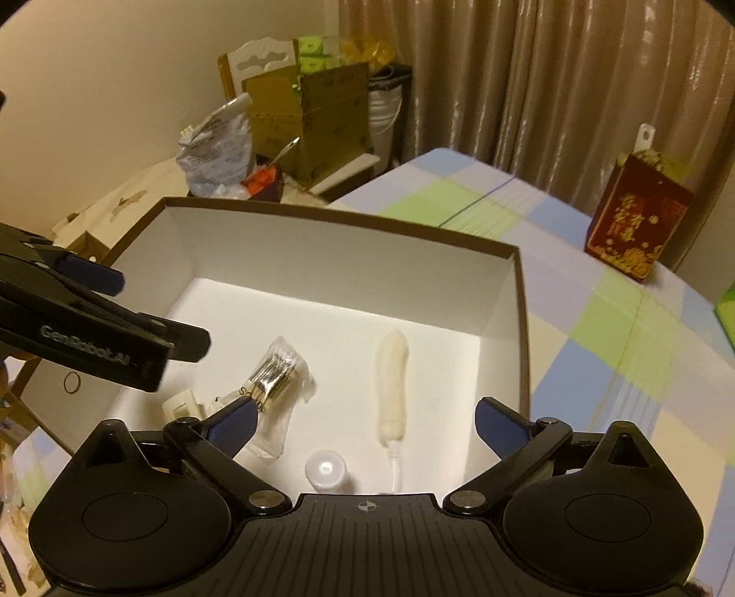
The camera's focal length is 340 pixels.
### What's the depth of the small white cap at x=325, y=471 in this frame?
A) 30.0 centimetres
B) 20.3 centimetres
B)

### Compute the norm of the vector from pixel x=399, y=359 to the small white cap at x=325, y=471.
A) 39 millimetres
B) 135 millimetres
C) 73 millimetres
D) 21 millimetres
B)

